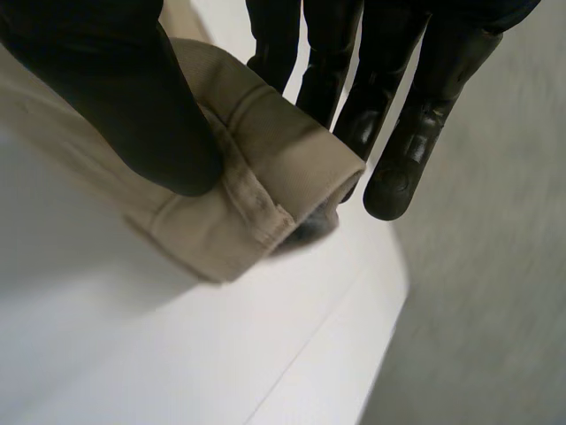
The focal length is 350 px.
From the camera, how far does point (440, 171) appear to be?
2.054 feet

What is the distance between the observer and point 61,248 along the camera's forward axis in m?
0.191

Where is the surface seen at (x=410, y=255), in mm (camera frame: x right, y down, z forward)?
(261, 91, 694)

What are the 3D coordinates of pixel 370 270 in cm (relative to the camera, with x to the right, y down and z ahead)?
(13.8, 9.3, 53.3)

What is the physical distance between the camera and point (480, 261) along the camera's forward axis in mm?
631

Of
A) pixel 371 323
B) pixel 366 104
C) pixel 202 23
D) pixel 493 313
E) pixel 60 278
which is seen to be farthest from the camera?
pixel 493 313

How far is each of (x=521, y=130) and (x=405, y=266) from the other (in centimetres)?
30.8

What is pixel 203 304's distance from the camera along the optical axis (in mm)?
265

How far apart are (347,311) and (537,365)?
17.58 inches

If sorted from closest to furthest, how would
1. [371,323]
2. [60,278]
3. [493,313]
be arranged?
[60,278] < [371,323] < [493,313]

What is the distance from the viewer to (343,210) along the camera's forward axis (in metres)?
0.495

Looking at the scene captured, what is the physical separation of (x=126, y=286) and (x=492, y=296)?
653 mm

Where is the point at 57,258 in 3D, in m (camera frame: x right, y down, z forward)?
(-0.121, 0.027, 0.189)

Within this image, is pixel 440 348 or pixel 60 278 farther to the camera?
pixel 440 348

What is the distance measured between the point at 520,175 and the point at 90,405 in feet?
2.125

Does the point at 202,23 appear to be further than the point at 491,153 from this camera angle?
No

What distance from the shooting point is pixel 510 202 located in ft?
1.918

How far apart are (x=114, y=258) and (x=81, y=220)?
0.097ft

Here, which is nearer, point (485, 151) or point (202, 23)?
point (202, 23)

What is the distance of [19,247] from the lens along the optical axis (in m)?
0.177

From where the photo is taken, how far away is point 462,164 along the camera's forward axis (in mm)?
606

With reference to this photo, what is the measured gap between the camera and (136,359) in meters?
0.216

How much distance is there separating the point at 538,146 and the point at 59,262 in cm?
65.2
